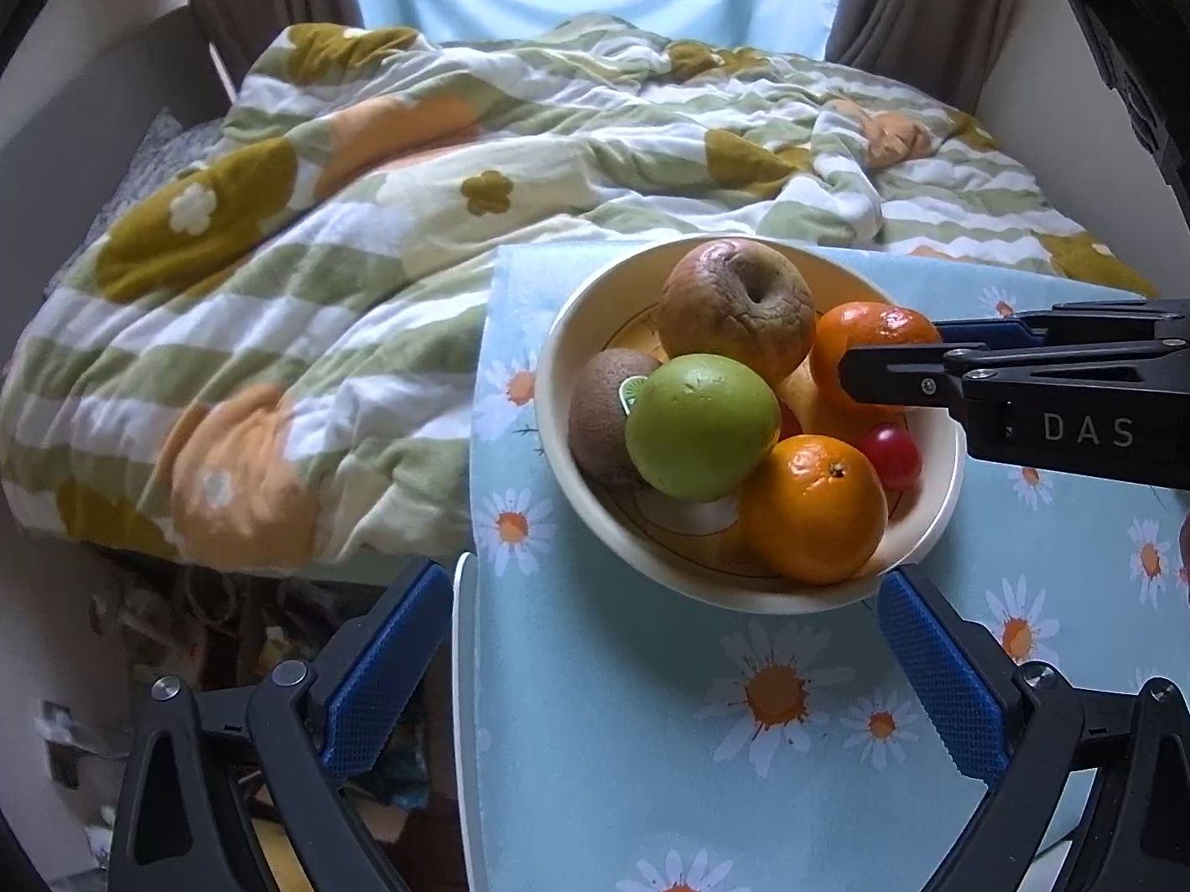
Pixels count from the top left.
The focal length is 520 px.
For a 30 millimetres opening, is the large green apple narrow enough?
No
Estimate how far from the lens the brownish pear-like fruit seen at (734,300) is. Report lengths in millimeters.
203 millimetres
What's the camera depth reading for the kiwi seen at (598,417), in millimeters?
198 millimetres
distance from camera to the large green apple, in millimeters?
158 millimetres
